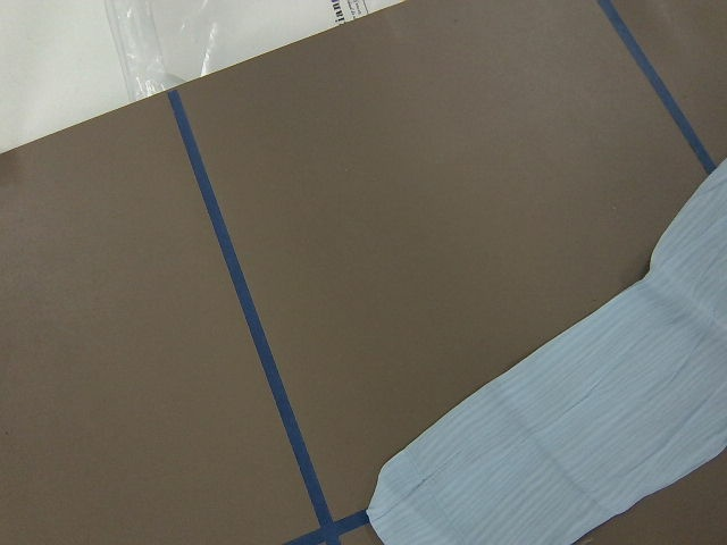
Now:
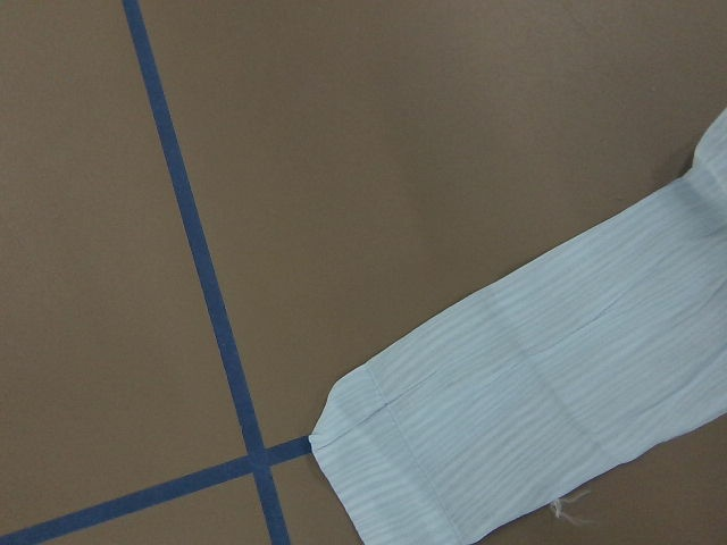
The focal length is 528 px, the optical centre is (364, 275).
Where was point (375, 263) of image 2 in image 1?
[405, 368]
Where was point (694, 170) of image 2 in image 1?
[652, 273]
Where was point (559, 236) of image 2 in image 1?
[548, 334]
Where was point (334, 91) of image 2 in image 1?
[362, 234]
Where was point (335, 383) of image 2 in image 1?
[383, 466]
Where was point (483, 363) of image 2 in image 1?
[497, 442]
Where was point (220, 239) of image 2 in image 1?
[286, 358]
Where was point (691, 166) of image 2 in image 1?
[649, 270]
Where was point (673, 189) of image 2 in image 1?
[635, 289]
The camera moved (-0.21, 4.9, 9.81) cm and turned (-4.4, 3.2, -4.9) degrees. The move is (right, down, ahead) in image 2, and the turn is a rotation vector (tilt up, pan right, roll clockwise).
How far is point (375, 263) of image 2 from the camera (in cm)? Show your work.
Match in image 1: (405, 368)
Lens distortion: small
Without the rotation = (405, 368) rotated by (4.4, -3.2, 4.9) degrees = (369, 328)
Disparity in y = 328 - 263 = 65 px
Pixels from centre = 328 - 275 = 53 px
Depth = (focal length * move down - pixels from centre * move ahead) / disparity = (528 * 4.9 - 53 * 9.81) / 65 = (2587.2 - 519.93) / 65 = 2067.27 / 65 = 31.8 cm
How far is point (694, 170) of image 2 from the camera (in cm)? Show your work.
Match in image 1: (652, 273)
Lens distortion: small
Without the rotation = (652, 273) rotated by (4.4, -3.2, 4.9) degrees = (616, 256)
Disparity in y = 256 - 170 = 86 px
Pixels from centre = 256 - 275 = -19 px
Depth = (focal length * move down - pixels from centre * move ahead) / disparity = (528 * 4.9 - (-19) * 9.81) / 86 = (2587.2 - (-186.39)) / 86 = 2773.59 / 86 = 32.3 cm
